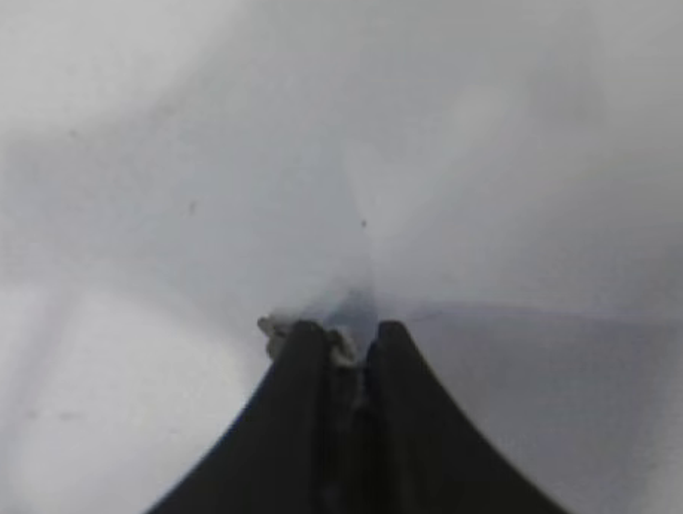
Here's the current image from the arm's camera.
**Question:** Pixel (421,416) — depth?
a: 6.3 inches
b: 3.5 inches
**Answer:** b

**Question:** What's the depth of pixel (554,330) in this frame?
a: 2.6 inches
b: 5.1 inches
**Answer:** b

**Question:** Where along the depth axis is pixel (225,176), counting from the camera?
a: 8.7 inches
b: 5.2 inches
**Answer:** b

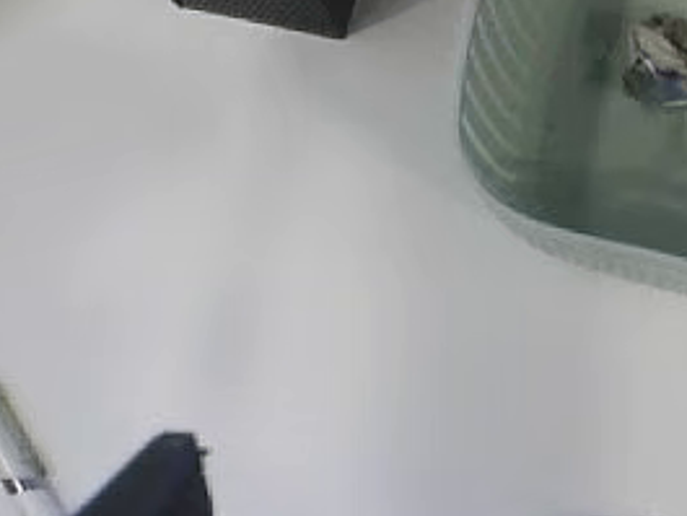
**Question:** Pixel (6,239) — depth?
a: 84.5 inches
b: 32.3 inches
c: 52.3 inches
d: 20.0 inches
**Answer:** d

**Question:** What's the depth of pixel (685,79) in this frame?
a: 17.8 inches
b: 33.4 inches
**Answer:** a

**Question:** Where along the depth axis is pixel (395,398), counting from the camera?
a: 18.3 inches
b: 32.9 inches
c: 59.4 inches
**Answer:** a

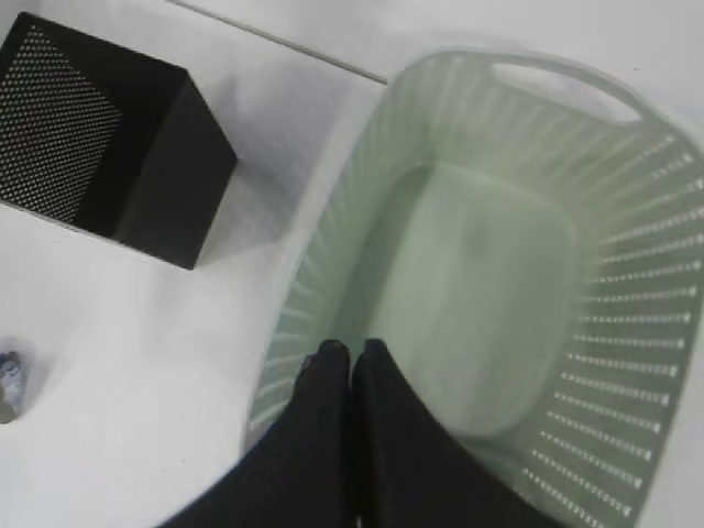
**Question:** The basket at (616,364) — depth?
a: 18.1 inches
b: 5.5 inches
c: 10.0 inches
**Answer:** c

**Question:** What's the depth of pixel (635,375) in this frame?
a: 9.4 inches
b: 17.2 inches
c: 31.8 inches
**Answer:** a

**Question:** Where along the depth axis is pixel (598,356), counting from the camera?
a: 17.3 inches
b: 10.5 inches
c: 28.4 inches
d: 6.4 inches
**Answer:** b

